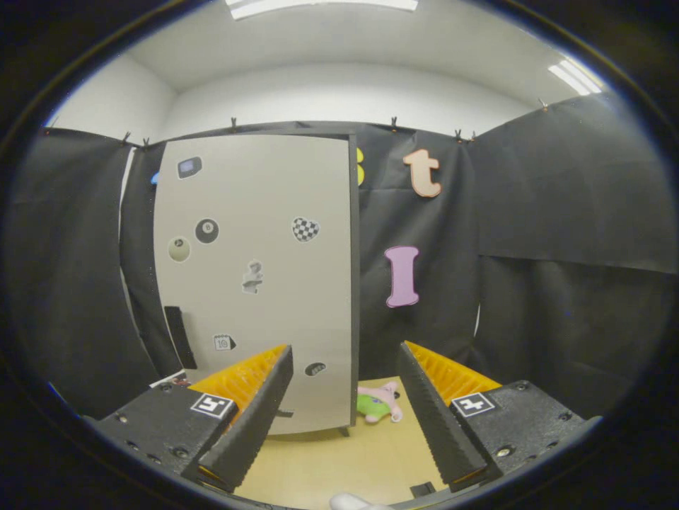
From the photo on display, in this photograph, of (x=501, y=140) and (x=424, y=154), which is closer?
(x=501, y=140)

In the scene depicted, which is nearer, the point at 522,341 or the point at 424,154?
the point at 522,341

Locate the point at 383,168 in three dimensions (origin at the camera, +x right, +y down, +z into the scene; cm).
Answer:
(21.7, -48.8, 103.1)

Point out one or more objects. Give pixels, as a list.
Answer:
- black handle [180,337]
- tall pale shoe cabinet [254,283]
- light wooden floor [332,460]

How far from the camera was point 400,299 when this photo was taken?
1.045m

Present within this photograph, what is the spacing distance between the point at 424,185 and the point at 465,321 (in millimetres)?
835

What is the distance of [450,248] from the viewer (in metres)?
1.030

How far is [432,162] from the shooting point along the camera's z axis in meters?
1.007

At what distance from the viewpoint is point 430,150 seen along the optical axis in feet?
3.318

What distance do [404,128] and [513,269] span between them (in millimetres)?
967

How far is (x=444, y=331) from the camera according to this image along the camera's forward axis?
1046 millimetres

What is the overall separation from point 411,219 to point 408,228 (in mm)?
55

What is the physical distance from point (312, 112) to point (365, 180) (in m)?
0.549

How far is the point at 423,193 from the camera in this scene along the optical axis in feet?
3.347

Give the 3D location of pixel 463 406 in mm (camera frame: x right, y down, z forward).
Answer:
(53, 74, 64)

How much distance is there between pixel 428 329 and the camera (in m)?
1.054

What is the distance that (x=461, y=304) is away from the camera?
102.9cm

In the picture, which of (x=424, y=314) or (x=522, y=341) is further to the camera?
(x=424, y=314)
